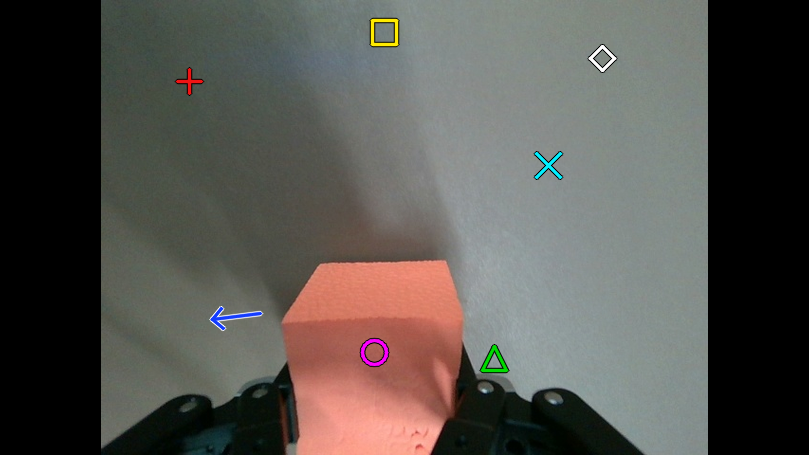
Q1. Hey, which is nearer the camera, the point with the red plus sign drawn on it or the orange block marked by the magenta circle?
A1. the orange block marked by the magenta circle

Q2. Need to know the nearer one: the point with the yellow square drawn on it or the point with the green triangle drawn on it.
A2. the point with the yellow square drawn on it

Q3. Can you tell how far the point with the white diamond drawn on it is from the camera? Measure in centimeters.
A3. 15.7 centimetres

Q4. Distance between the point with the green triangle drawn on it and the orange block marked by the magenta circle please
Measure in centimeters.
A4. 8.8 centimetres

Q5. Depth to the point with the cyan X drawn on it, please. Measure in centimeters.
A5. 16.6 centimetres

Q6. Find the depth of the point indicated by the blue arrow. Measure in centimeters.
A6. 17.0 centimetres

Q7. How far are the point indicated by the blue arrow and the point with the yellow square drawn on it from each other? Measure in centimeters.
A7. 14.8 centimetres

